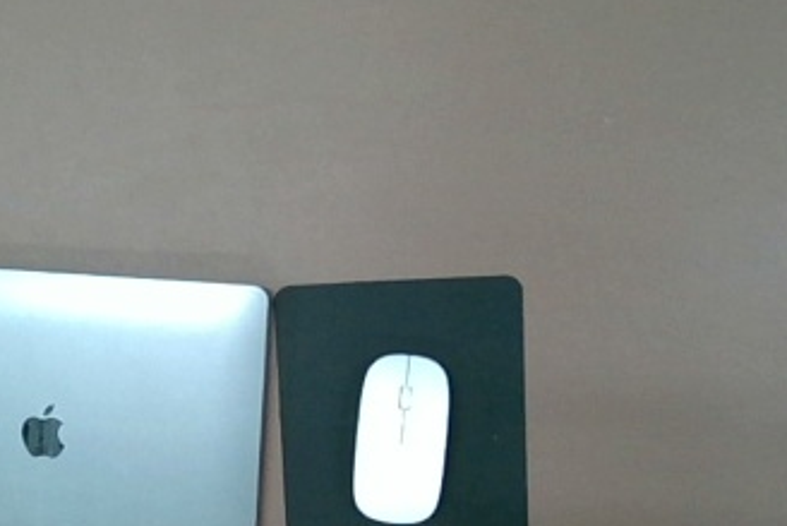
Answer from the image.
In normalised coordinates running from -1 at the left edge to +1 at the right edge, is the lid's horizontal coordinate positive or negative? negative
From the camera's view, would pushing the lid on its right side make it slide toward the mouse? no
